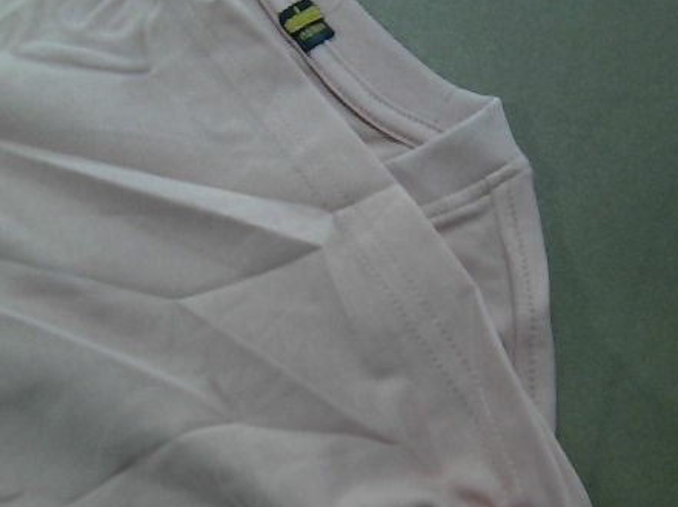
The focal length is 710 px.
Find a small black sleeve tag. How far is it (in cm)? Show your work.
Pixel: (302, 17)
Opposite edges: (290, 35), (322, 14)
Size in the image = √((322 - 290)² + (35 - 14)²) = 38 px
Actual size ≈ 1.3 cm
Distance = focal length · actual size / size in the image = 710 · 1.3 / 38 = 24.3 cm
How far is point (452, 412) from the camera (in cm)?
19.5
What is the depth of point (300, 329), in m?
0.210
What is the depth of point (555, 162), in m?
0.222
